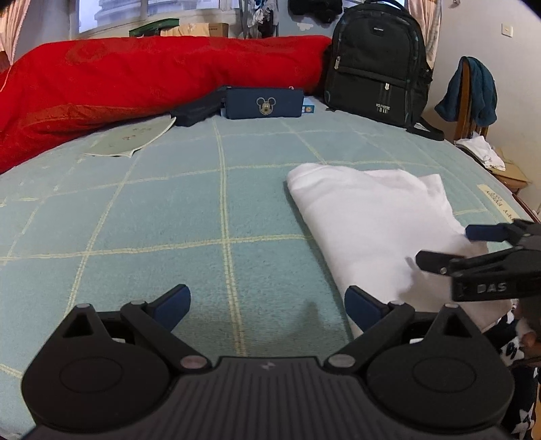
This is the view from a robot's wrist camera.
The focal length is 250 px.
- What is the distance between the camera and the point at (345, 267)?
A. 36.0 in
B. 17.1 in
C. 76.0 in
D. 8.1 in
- D.
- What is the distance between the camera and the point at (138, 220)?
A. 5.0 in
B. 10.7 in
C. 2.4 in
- B.
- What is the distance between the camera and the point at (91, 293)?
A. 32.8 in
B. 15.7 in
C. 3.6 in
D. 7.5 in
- D.
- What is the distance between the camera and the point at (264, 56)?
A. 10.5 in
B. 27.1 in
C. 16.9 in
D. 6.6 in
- B.
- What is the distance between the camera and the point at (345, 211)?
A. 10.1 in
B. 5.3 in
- A.
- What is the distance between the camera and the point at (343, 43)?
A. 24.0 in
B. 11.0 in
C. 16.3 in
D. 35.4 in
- A.
